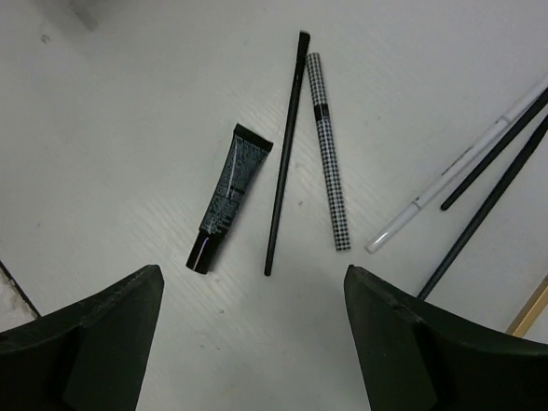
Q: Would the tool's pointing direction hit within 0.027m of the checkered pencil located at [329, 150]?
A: No
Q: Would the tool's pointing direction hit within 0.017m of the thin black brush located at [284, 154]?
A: No
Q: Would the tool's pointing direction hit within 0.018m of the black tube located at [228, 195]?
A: No
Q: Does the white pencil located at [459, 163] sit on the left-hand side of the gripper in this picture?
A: No
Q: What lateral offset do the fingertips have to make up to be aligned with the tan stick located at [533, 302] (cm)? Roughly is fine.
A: Right: 16cm
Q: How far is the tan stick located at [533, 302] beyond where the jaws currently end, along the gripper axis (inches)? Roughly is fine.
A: About 1in
